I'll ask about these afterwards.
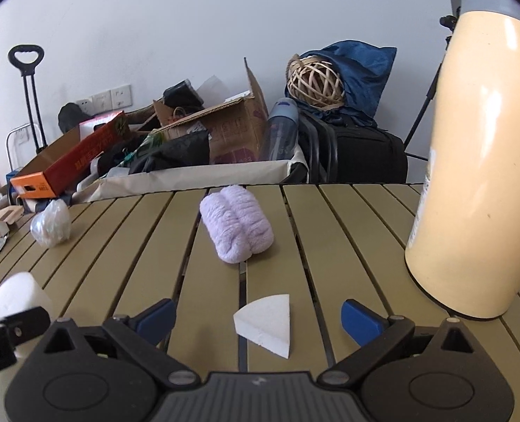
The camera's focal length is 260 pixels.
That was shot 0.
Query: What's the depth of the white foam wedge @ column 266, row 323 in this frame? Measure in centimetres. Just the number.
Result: 15.9
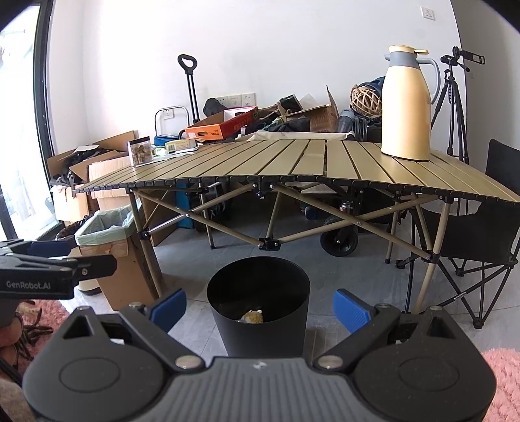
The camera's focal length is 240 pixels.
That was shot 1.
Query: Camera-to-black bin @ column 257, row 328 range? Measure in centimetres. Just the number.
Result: 40.5
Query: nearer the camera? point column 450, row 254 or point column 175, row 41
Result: point column 450, row 254
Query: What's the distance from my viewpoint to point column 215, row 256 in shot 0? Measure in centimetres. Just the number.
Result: 26.2
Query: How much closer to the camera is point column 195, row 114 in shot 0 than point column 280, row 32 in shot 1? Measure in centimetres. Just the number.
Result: 53.9
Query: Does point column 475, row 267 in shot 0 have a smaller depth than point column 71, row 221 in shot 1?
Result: yes
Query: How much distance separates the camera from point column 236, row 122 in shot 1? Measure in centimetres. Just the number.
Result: 102.4
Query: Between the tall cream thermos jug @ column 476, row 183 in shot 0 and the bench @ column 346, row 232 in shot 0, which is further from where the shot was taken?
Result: bench
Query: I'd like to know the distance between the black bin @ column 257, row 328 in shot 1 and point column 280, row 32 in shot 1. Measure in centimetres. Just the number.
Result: 153.0
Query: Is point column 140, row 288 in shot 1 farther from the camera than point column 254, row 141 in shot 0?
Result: yes
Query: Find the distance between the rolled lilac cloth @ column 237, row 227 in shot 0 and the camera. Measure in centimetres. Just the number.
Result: 22.1
